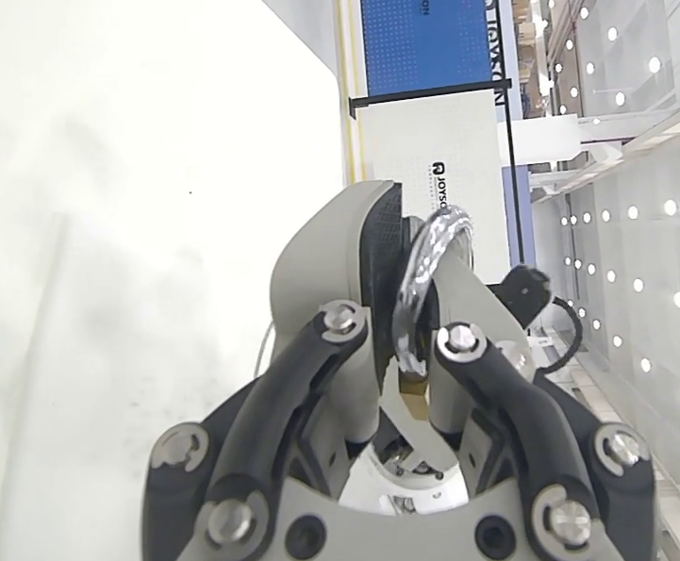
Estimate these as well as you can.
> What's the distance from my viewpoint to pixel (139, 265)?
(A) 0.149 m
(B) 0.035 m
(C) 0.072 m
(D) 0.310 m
D
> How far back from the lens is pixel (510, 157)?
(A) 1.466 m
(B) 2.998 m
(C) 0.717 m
B
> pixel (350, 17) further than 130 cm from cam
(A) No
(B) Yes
B
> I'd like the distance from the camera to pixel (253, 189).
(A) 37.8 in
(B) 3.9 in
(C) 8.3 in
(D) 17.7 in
D
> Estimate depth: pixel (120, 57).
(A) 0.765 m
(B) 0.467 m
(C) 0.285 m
C
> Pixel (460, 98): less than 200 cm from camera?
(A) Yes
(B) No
B
